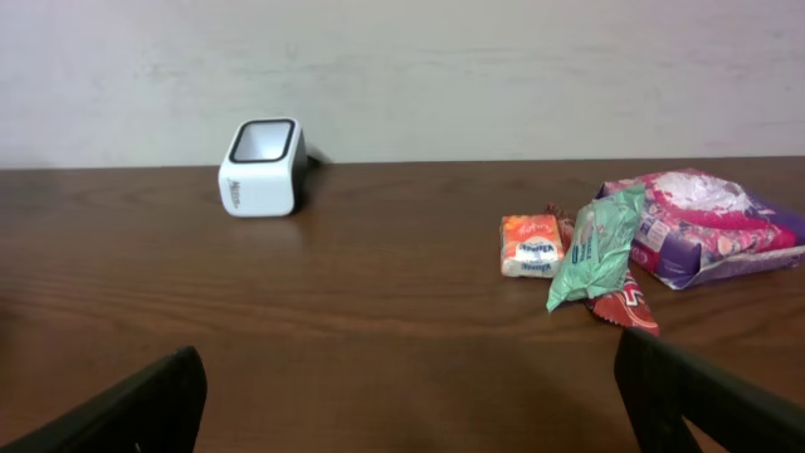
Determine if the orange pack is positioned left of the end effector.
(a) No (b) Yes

a

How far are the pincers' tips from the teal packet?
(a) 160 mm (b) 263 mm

b

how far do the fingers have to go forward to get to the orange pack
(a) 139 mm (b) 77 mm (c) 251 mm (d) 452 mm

c

